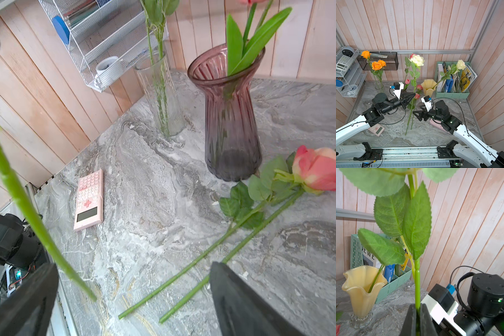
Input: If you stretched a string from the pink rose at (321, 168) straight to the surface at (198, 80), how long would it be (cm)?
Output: 22.0 centimeters
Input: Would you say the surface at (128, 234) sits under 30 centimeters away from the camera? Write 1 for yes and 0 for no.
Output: 0
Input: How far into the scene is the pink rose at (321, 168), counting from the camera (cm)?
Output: 32.3 centimeters
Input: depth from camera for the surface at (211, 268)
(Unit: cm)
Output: 10.2 centimeters
